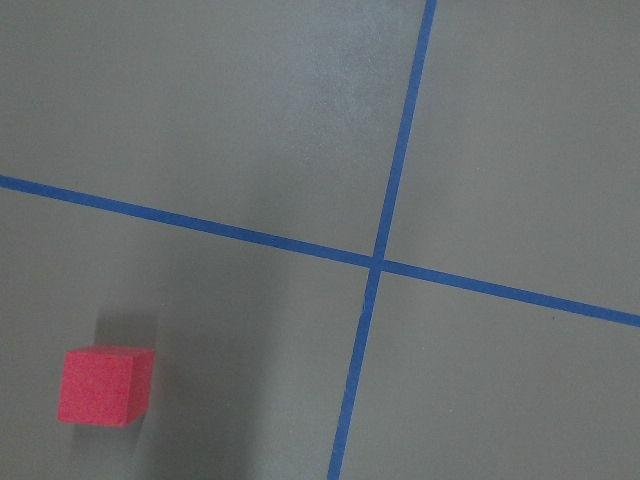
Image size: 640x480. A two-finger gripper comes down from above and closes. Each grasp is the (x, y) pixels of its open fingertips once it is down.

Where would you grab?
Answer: [[97, 435], [121, 325]]

